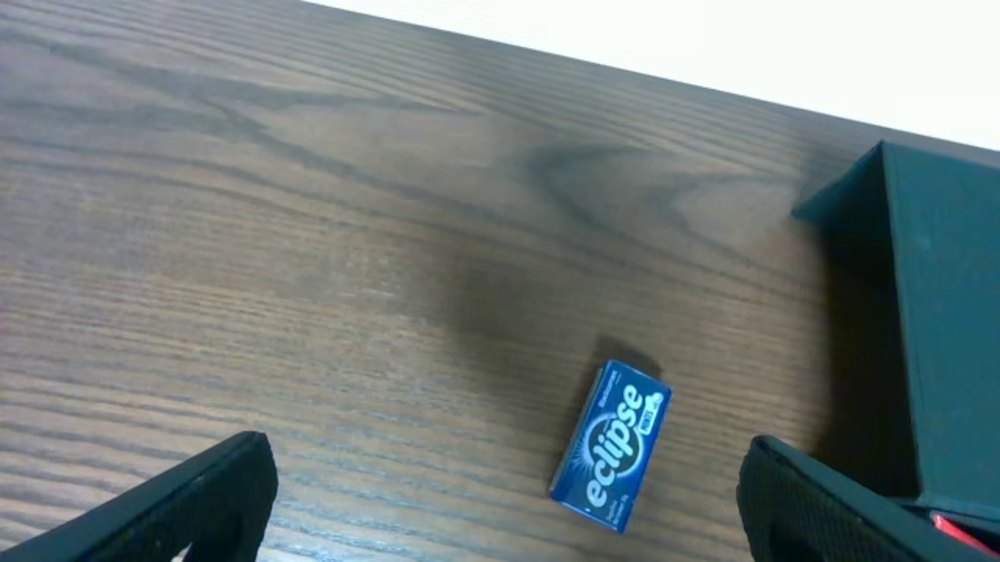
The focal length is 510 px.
Lining my fingers up with the blue mint pack takes a sideways move of 5.1 cm right.
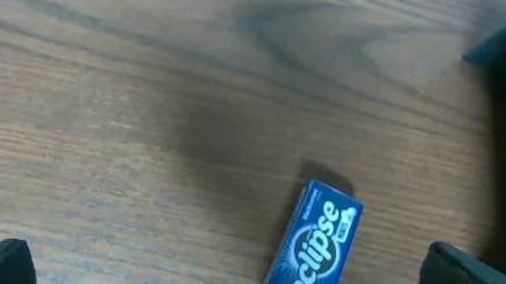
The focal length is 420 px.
Lining my fingers up with the blue mint pack takes a sideways move of 5.1 cm right.
